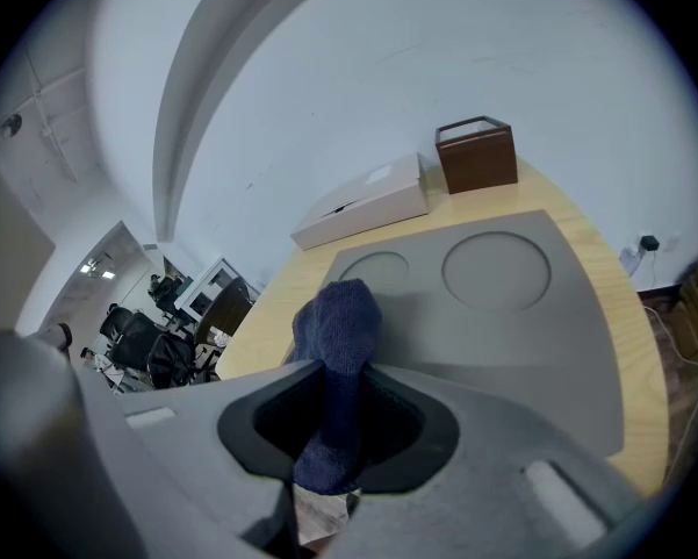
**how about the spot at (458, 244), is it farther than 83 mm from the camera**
yes

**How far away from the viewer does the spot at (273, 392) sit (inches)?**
That's 2.5 in.

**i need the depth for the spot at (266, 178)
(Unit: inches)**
That's 24.3 in.

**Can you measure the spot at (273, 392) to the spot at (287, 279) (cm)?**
Roughly 35.1 cm in a straight line.

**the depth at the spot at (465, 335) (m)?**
Looks like 0.092 m.

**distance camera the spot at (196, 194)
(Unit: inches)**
The depth is 33.2 in.

